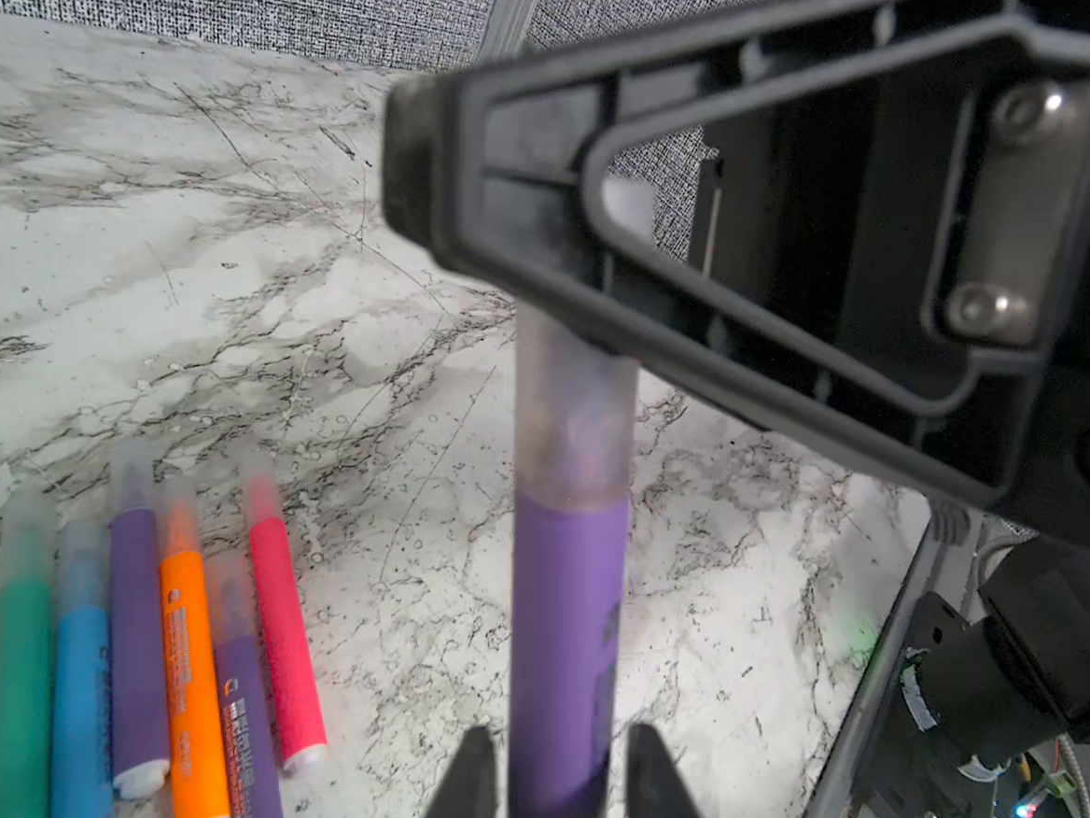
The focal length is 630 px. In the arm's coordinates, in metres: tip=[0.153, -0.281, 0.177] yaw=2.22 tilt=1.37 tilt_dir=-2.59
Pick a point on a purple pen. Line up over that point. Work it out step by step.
Purple pen: pixel (566, 633)
Spot straight below the gripper: (554, 752)
Gap right in the image ≈ -0.009 m
Gap up in the image ≈ 0.004 m
Image right, in the arm's axes = (cos(yaw), sin(yaw)) = (cos(2.22), sin(2.22)) = (-0.605, 0.797)
Image up, in the arm's axes = (-sin(yaw), cos(yaw)) = (-0.797, -0.605)
Move = gap right × image right + gap up × image up = -0.009 × (-0.605, 0.797) + 0.004 × (-0.797, -0.605) = (0.002, -0.010) m
New position = tip + move = (0.153, -0.281) + (0.002, -0.010) = (0.155, -0.291) m
Length of the move = √(0.002² + (-0.010)²) = 0.010 m
Already lined up (within 0.02 m)? 0.010 < 0.02, so yes
